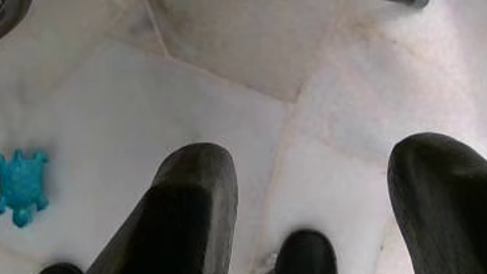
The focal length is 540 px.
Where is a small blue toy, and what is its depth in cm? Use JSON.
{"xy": [19, 185], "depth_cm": 64.7}
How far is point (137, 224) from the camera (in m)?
0.071
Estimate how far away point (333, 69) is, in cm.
66.3
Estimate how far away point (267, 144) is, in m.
0.655
